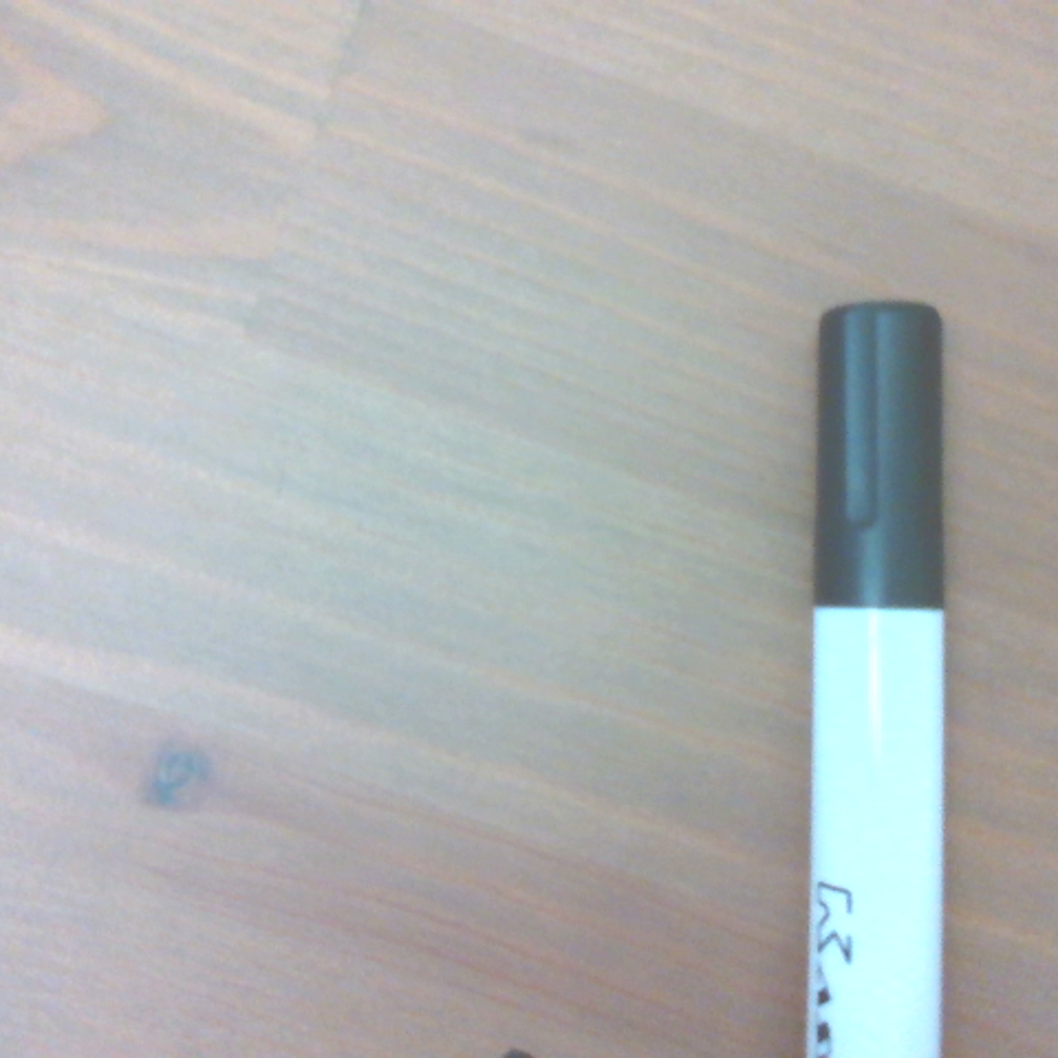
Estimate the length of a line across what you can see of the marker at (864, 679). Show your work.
Physical size ≈ 1.4 cm
Edge pixels: (815, 679), (943, 681)
Size in pixels = √((943 − 815)² + (681 − 679)²) = 128 px
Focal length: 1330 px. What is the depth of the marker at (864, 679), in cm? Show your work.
Depth = focal length × physical size ÷ size in pixels = 1330 × 1.4 ÷ 128 = 14.5 cm
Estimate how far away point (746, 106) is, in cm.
16.8
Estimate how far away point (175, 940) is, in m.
0.163
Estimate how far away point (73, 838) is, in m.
0.162
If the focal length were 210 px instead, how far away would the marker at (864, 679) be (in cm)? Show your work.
Depth = focal length × physical size ÷ size in pixels = 210 × 1.4 ÷ 128 = 2.3 cm
